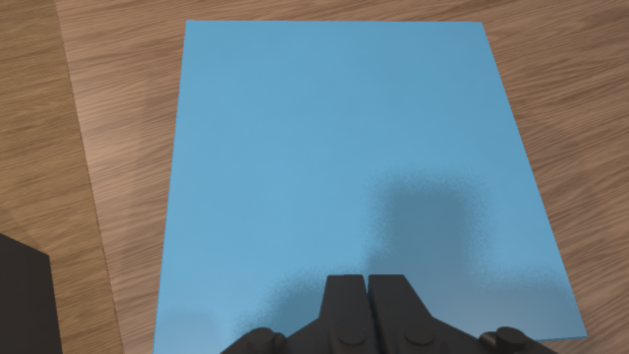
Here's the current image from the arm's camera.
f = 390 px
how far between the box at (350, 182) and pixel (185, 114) About 103 millimeters
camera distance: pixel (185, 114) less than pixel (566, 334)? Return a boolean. False
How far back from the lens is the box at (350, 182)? About 214 millimeters
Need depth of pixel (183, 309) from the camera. About 180 millimeters
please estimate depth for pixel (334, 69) About 247 millimeters
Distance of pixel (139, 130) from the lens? About 306 millimeters
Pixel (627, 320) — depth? About 268 millimeters
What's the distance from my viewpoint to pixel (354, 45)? About 257 millimeters
